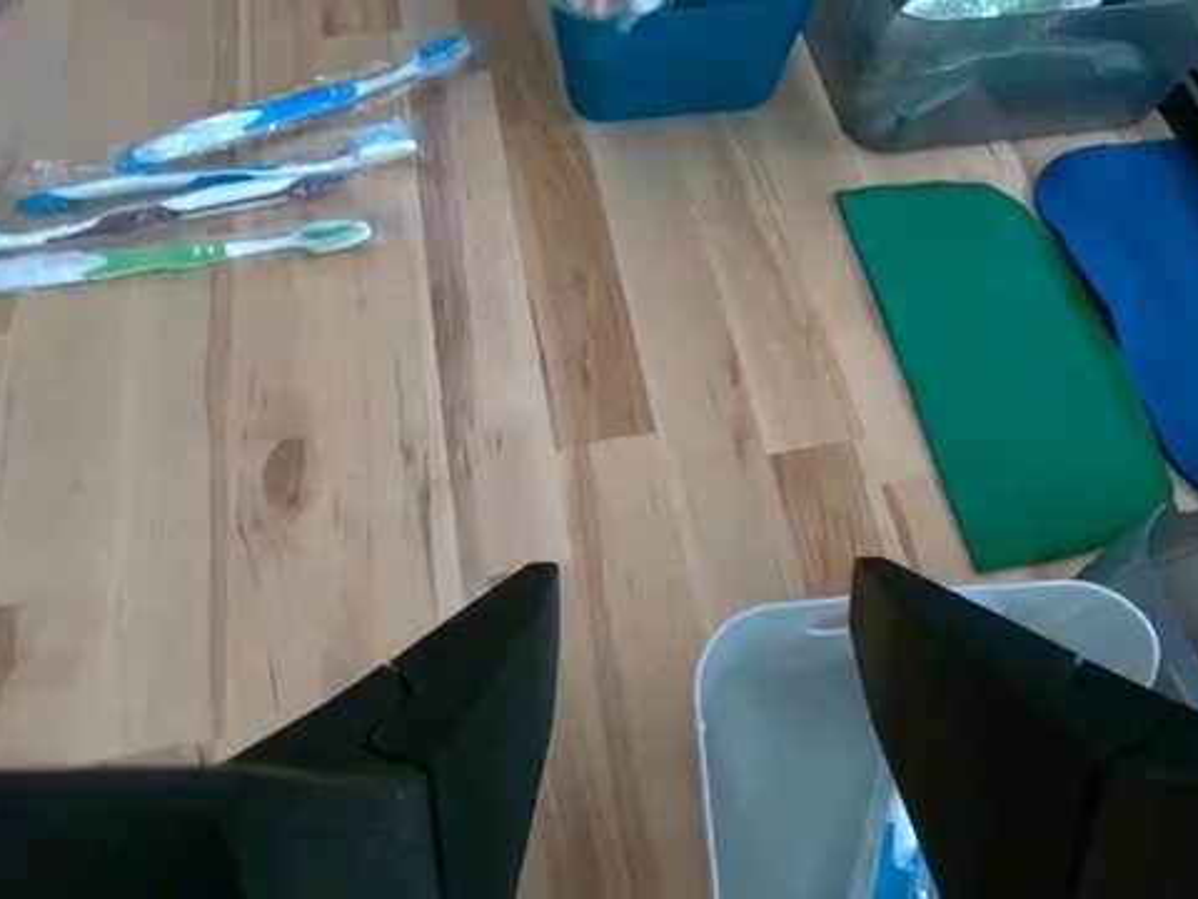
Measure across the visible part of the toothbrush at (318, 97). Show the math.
Real span ≈ 18.4 cm
Endpoints: (115, 167), (467, 46)
Span in the image = √((467 − 115)² + (167 − 46)²) = 372 px
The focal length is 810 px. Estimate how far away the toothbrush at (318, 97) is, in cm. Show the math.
Depth = focal length × real span / span in the image = 810 × 18.4 / 372 = 40.1 cm
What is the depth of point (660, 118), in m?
0.43
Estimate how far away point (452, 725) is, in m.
0.06
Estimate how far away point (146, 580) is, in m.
0.31
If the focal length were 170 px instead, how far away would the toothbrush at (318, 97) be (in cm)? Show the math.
Depth = focal length × real span / span in the image = 170 × 18.4 / 372 = 8.4 cm
